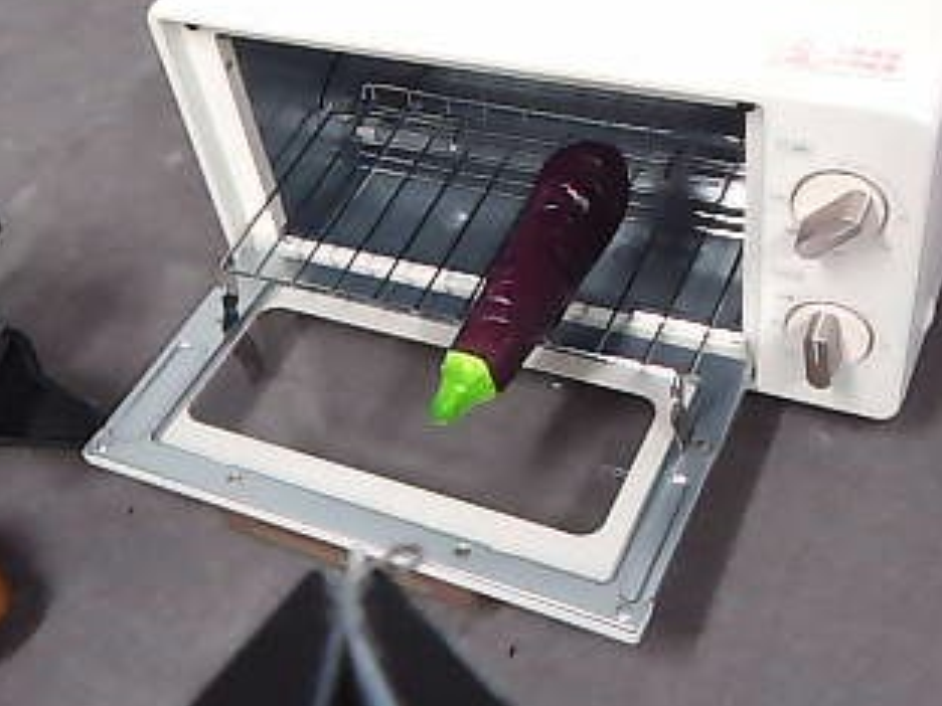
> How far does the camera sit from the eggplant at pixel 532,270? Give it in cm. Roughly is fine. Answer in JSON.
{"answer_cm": 61}
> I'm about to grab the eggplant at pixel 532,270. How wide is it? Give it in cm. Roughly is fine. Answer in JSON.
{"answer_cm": 4}
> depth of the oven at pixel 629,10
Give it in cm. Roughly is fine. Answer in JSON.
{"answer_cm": 58}
